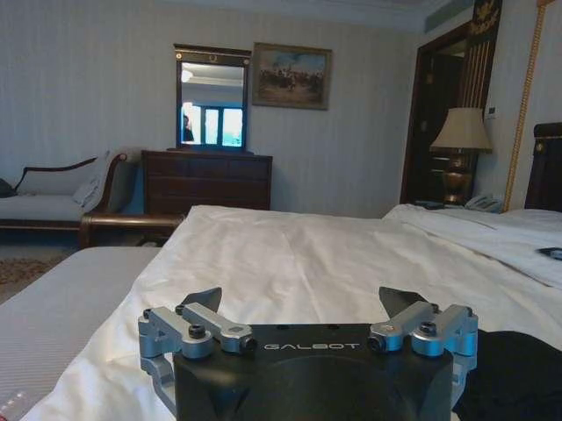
Input: Depth reading at the point at (363, 123)?
Output: 3.77 m
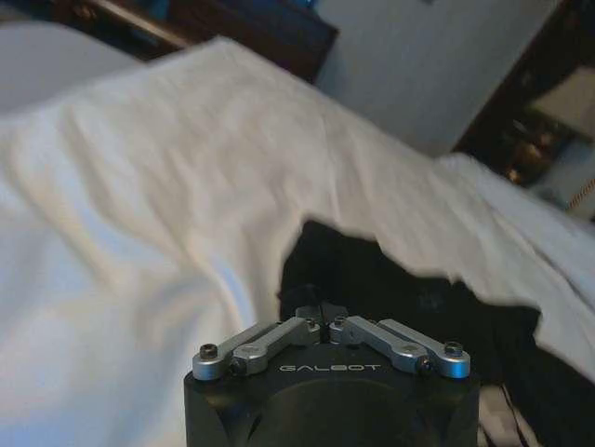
Input: Depth reading at the black fabric located at (390, 279)?
Output: 0.42 m
